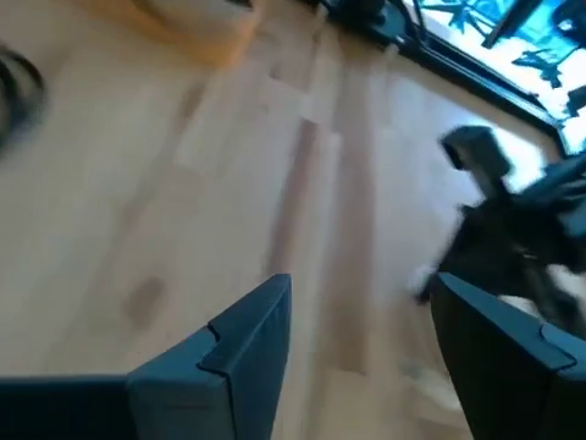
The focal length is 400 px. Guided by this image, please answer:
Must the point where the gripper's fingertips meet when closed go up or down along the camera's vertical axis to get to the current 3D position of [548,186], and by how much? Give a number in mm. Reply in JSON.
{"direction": "up", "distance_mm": 42}

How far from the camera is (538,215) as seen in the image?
0.245 meters

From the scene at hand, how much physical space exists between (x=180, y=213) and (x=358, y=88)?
0.277 m

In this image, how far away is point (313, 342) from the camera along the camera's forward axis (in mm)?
270

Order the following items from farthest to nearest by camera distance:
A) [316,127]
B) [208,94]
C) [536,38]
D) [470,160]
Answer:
[536,38] → [316,127] → [208,94] → [470,160]

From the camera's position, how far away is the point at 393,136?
0.436 metres

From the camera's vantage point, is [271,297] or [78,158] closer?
[271,297]

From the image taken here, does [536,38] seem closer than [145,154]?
No

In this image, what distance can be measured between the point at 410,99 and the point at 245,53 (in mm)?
216

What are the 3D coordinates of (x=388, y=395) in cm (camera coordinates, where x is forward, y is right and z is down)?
(26.8, 6.7, 12.2)

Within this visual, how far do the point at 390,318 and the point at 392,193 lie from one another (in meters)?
0.132

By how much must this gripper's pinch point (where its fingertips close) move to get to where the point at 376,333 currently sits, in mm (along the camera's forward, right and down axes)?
(184, 43, 66)

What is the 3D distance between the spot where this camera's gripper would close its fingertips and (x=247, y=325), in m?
0.044

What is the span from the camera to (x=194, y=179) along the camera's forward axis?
12.07 inches

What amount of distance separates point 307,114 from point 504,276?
0.785 ft

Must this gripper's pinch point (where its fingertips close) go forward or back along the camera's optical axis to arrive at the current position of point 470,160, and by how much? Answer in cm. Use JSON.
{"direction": "forward", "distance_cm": 13.5}

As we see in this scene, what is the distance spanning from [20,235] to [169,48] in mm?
218

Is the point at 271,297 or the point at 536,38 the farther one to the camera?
the point at 536,38

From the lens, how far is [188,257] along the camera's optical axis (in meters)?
0.271

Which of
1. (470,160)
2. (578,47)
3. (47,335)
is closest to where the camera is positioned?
(47,335)

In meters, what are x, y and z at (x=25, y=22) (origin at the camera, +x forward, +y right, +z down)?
(0.328, -0.209, -0.155)

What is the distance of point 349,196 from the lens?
359 millimetres

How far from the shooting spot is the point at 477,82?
563 millimetres

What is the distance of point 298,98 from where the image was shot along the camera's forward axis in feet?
1.335

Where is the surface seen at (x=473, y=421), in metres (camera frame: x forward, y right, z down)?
(0.080, 0.038, 0.043)

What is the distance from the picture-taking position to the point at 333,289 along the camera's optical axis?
0.982 feet

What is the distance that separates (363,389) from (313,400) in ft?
0.126
